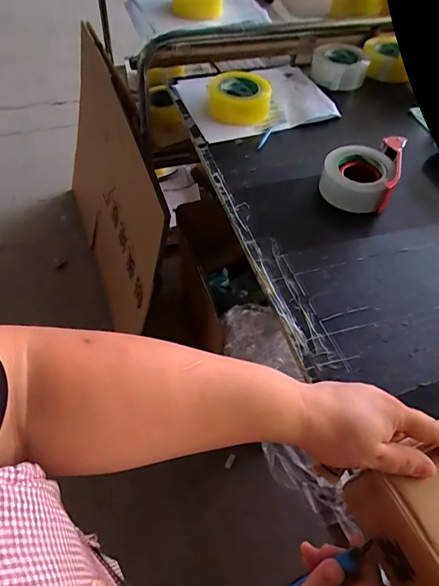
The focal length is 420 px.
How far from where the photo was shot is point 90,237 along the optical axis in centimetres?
159.0

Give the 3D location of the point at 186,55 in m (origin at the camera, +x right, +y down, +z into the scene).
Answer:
(-0.075, -0.544, 0.951)

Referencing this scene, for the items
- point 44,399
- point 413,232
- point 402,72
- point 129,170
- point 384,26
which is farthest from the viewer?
point 129,170

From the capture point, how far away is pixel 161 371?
0.954ft

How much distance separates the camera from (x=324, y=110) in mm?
859

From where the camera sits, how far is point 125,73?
4.603ft

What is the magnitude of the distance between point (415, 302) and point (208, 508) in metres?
0.842

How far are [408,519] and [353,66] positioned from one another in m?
0.909

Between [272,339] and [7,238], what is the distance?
124.8 cm

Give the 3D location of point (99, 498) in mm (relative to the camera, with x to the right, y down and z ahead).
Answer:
(-315, 539, 1088)

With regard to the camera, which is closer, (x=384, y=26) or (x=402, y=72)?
(x=402, y=72)

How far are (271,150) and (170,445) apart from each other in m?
0.628

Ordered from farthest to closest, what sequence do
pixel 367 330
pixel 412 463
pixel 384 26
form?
pixel 384 26 → pixel 367 330 → pixel 412 463

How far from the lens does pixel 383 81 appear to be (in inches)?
38.07

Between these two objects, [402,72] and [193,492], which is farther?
[193,492]

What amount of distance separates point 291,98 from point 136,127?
1.445 feet

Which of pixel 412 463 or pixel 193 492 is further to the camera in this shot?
pixel 193 492

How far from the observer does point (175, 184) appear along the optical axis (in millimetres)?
1608

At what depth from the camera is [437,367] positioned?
20.92 inches

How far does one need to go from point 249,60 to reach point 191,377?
0.937 meters

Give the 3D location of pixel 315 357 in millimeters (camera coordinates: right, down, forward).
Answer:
(123, 82, 532)

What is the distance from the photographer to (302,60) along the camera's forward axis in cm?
105.1

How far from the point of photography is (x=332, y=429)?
1.036 ft
